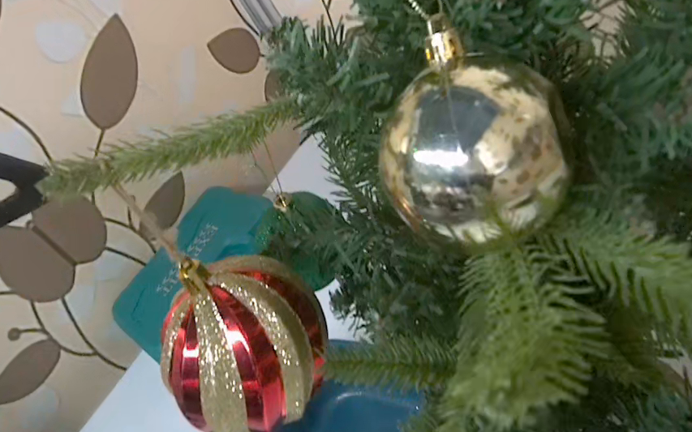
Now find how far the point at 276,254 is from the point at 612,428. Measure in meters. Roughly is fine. ~0.15 meters
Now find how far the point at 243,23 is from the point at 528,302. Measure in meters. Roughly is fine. ~0.81 meters
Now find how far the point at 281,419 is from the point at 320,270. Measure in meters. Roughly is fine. ~0.07 meters
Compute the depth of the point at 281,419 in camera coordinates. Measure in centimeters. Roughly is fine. ~24 centimeters
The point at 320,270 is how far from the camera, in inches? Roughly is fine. ~11 inches
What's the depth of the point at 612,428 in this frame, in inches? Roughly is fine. ~8 inches
